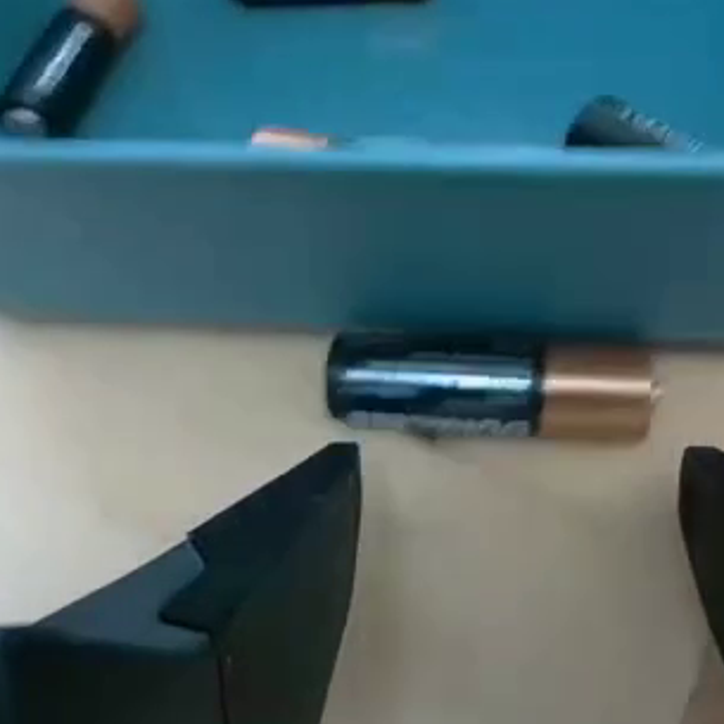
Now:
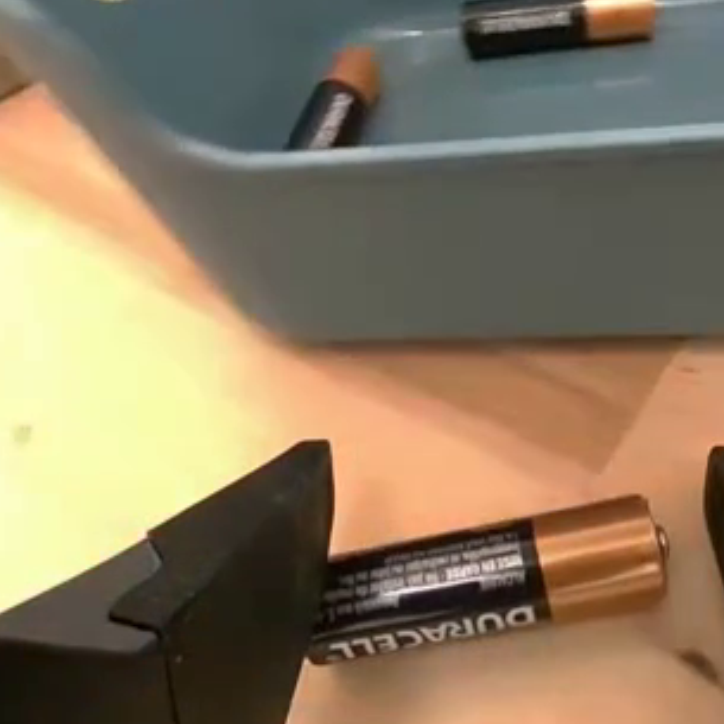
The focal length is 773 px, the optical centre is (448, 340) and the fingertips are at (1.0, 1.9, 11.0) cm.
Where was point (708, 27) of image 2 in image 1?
out of view
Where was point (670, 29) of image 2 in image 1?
out of view
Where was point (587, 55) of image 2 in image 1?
[360, 13]
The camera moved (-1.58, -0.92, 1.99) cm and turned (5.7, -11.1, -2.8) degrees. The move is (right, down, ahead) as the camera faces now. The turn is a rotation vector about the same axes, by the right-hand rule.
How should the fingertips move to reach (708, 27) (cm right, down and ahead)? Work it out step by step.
In image 1: out of view, so can't triangulate
Depth by eye ~ 18.3 cm
Right of the camera = (x - centre x) * depth / focal length = (708 - 448) * 18.3 / 773 = 6.2 cm
Down from the camera = (y - centre y) * depth / focal length = (27 - 340) * 18.3 / 773 = -7.4 cm
From the fingertips = (right, down, depth) - fingertips = (6.2, -7.4, 18.3) - (1.0, 1.9, 11.0) = (5.2, -9.3, 7.3) cm
Between the fingers? no
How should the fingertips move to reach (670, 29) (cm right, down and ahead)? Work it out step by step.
In image 1: out of view, so can't triangulate
Depth by eye ~ 18.5 cm
Right of the camera = (x - centre x) * depth / focal length = (670 - 448) * 18.5 / 773 = 5.3 cm
Down from the camera = (y - centre y) * depth / focal length = (29 - 340) * 18.5 / 773 = -7.4 cm
From the fingertips = (right, down, depth) - fingertips = (5.3, -7.4, 18.5) - (1.0, 1.9, 11.0) = (4.3, -9.3, 7.5) cm
Between the fingers? no
